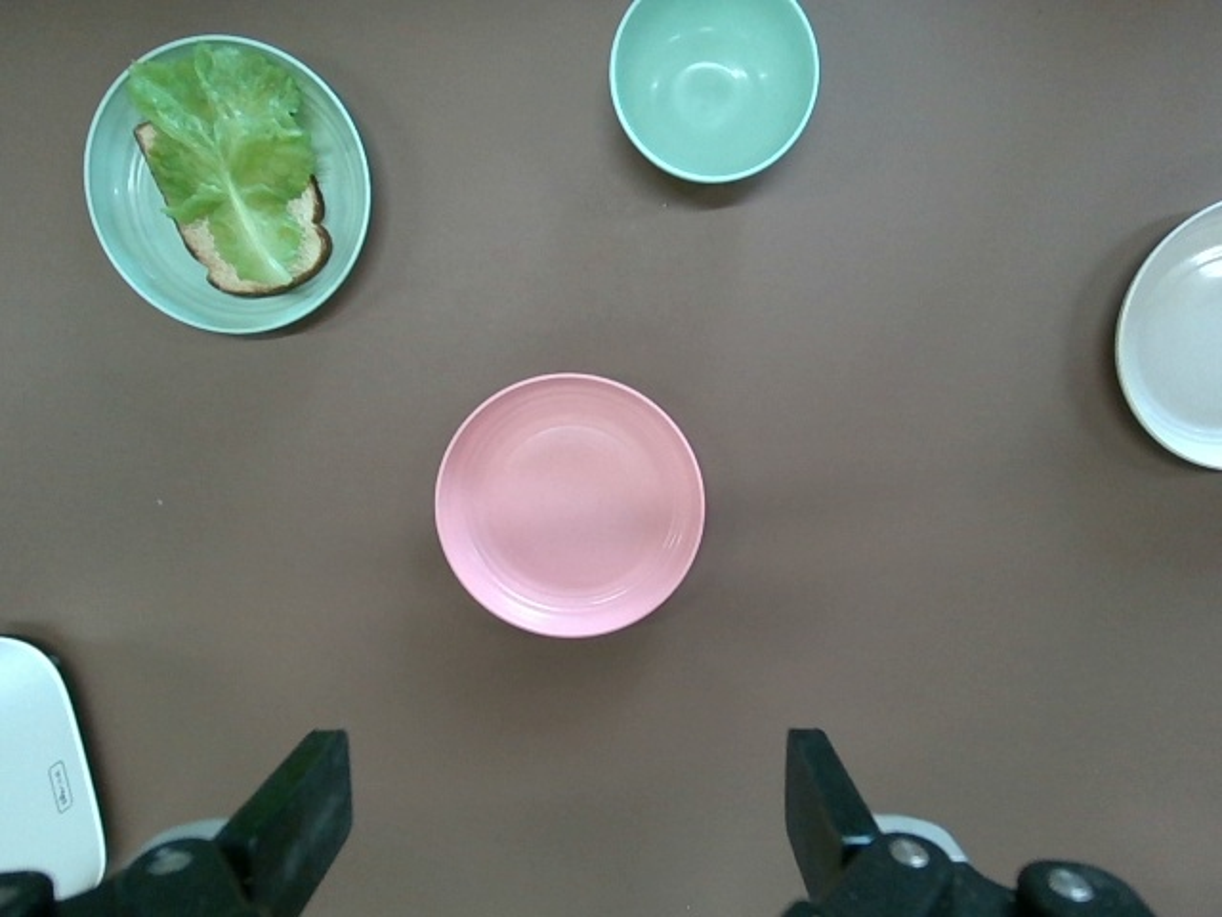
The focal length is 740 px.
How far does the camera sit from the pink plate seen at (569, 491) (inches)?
About 22.2 inches.
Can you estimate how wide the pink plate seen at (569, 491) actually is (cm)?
About 19.7 centimetres.
